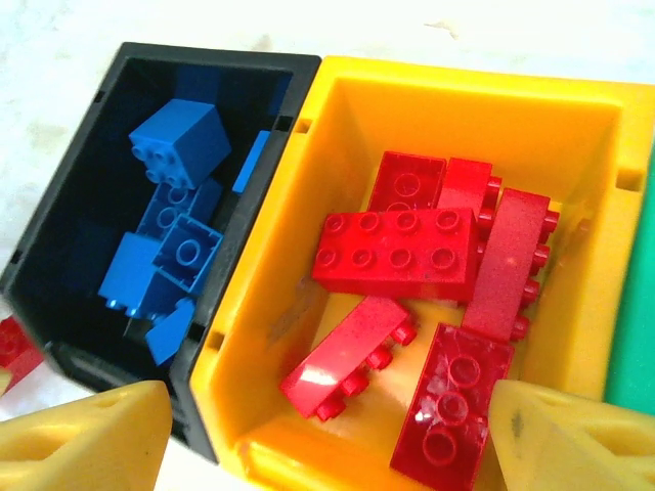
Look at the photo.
Query: Which is closer to the end-of-arm tool, the orange-yellow bin at (461, 81) or the black bin at (220, 56)? Tell me briefly.
Result: The orange-yellow bin sits closer.
Query: What's the left-right separation from the fingertips to the green bin at (637, 339)? Tell me briefly.
Result: Estimate: 8.2 centimeters right.
Query: How far to go forward till I'm level with the green bin at (637, 339)? Tell me briefly.
Result: 1.6 centimeters ahead.
